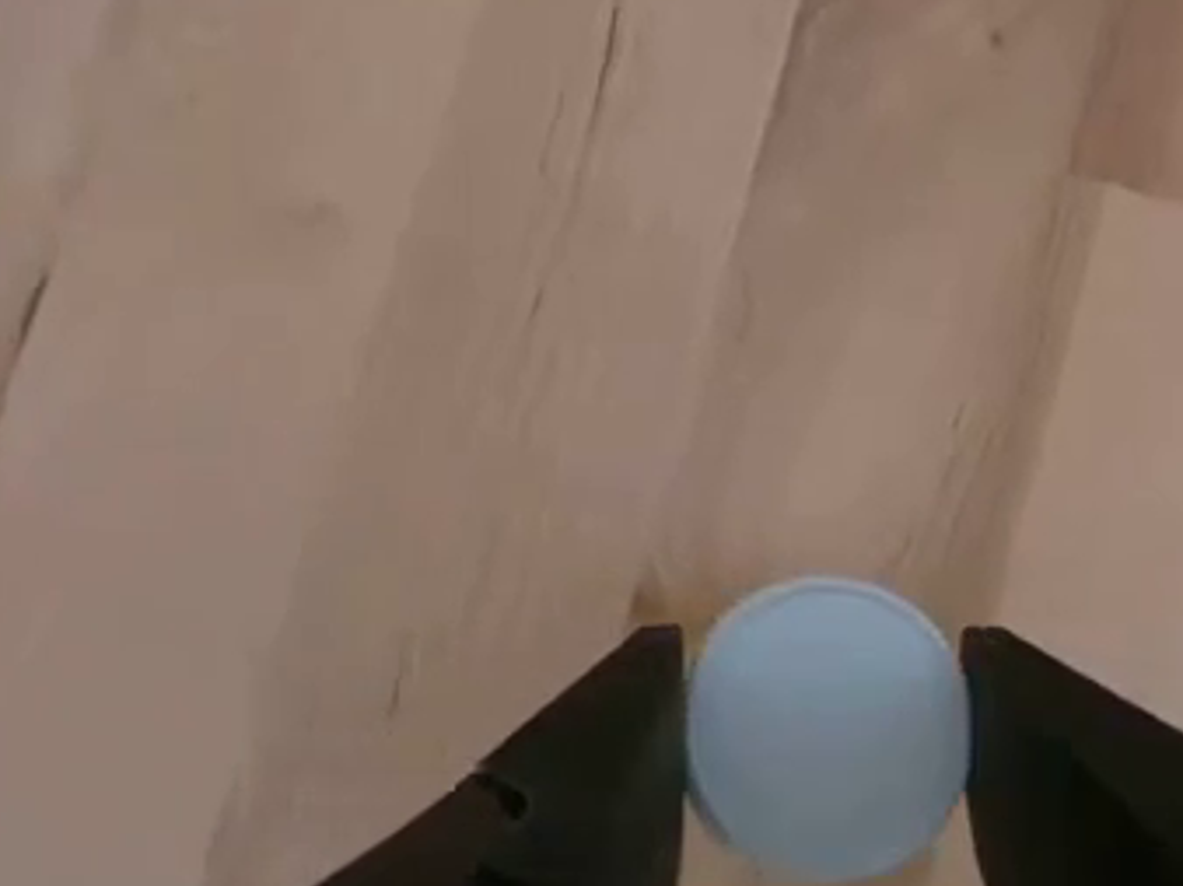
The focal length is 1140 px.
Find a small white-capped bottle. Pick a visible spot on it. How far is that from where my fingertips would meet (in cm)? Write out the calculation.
Where the fingertips would meet: at (845, 670), depth ≈ 10.9 cm
Small white-capped bottle: at (820, 726), depth ≈ 9.7 cm
Ahead = object depth - fingertip depth = 9.7 - 10.9 = -1.2 cm
Right of the fingertips ≈ -0.3 cm
Down from the fingertips ≈ 0.3 cm
Distance = √(ahead² + right² + down²) = √((-1.2)² + (-0.3)² + 0.3²) = 1.3 cm
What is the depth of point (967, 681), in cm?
10.0
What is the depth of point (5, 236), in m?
0.160
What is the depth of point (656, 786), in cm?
8.2
